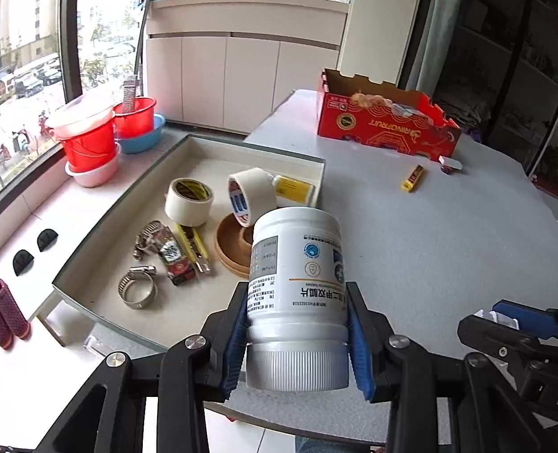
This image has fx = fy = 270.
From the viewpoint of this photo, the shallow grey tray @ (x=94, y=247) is 0.22m away.
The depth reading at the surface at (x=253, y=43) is 1.12m.
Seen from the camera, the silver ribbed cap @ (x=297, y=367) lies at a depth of 0.08m.
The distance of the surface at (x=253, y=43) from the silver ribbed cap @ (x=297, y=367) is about 1.41m.
